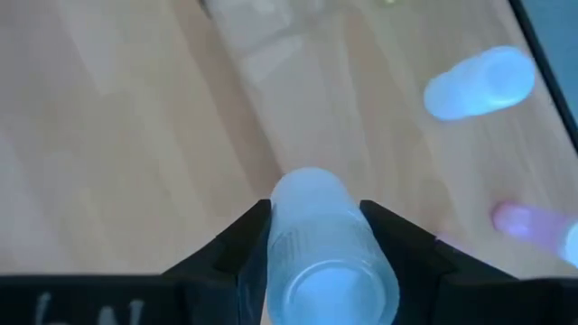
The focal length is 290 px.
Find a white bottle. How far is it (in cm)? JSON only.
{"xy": [489, 82], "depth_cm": 14.7}
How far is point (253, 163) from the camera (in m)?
0.258
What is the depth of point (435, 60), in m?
0.202
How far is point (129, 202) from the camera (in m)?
0.265
